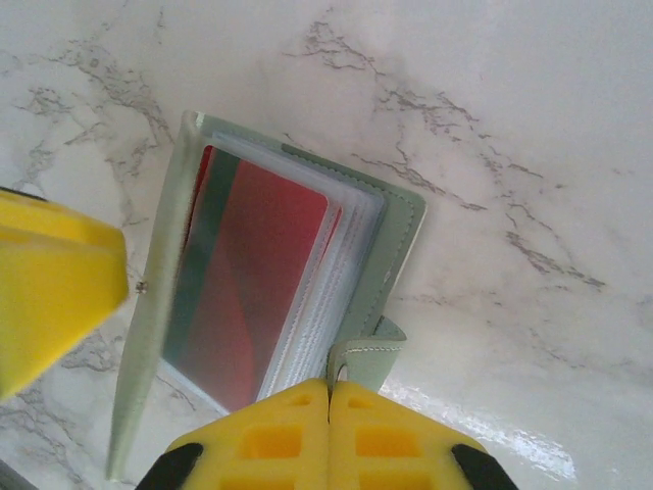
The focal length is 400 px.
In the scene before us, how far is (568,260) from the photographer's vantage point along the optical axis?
0.385 ft

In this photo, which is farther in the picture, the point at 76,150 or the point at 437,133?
the point at 76,150

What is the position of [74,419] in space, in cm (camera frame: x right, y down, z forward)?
(-13.4, 9.1, 21.2)

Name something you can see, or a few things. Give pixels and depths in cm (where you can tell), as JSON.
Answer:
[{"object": "teal band", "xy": [206, 245]}, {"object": "card holder", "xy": [398, 230], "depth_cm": 13.5}]

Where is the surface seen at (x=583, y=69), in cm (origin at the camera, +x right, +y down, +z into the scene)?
(7.2, -5.0, 11.1)

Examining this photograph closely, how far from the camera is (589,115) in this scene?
112 mm

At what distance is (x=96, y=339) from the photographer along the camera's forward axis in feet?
0.652

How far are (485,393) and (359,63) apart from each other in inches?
4.61

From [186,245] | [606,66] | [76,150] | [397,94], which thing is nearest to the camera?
[606,66]

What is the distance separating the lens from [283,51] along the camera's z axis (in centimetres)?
14.5

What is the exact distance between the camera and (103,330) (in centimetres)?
19.6

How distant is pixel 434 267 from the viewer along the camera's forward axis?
13.2 cm

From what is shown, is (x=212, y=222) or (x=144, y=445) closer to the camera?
(x=212, y=222)

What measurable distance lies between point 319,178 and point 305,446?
0.269ft

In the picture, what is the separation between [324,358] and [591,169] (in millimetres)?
100

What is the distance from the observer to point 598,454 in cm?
11.9

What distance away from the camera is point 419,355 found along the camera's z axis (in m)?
0.137

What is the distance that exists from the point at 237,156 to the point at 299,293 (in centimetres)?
5.0
